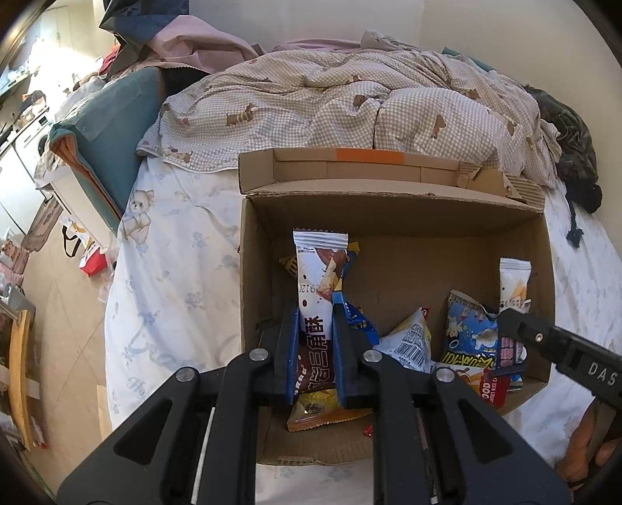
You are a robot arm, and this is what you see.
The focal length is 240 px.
Find a brown-and-white bar. Give the pixel, then the depth in cm.
(319, 280), 11 cm
Give the pixel coordinates of the cardboard box.
(388, 217)
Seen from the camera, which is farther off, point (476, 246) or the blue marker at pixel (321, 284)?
I don't see a blue marker.
camera to point (241, 76) distance pls
46 cm.
